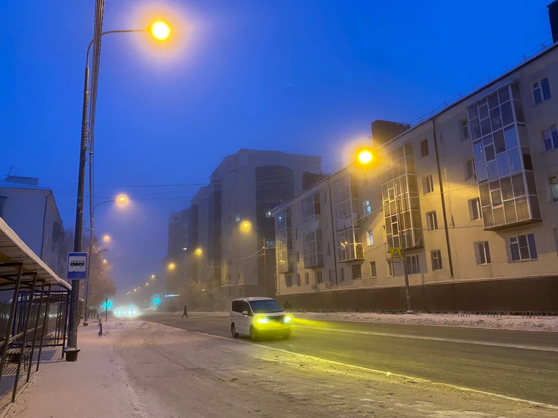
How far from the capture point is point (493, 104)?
83.7 ft

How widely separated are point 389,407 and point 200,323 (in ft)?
90.7

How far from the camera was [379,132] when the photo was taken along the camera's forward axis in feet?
132

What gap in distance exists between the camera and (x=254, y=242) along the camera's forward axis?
77.2m

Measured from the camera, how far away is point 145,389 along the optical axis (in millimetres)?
8297

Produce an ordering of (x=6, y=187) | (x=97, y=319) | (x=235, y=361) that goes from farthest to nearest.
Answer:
1. (x=97, y=319)
2. (x=6, y=187)
3. (x=235, y=361)

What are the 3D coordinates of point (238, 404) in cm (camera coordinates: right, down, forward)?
(-69, 331, 681)

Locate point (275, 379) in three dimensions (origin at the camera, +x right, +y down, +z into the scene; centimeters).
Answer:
(-7, 367, 869)

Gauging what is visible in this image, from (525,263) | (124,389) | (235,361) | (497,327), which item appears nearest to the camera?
(124,389)

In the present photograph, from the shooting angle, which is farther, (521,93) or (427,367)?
(521,93)

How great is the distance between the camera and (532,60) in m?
23.5

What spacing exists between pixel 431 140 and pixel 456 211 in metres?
6.00

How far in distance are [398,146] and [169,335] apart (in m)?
23.3

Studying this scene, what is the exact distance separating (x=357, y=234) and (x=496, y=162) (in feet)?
55.6

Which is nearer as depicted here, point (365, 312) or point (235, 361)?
point (235, 361)

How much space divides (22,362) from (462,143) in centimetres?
2770

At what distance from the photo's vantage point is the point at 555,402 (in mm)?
6109

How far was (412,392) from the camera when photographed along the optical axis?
23.1 ft

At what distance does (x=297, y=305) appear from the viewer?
51.1 metres

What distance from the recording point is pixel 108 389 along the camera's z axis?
26.6ft

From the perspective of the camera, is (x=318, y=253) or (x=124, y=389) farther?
(x=318, y=253)

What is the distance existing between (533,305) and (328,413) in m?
21.3

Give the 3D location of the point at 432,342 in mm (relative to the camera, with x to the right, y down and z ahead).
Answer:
(5098, 4423, 13398)
